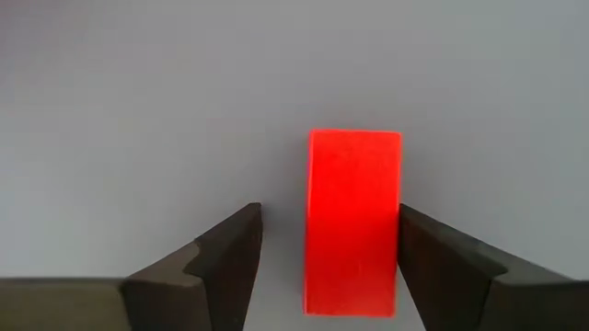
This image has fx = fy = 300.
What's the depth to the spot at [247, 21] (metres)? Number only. 0.110
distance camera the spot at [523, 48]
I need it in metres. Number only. 0.110
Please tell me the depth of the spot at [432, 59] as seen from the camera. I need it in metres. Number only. 0.110
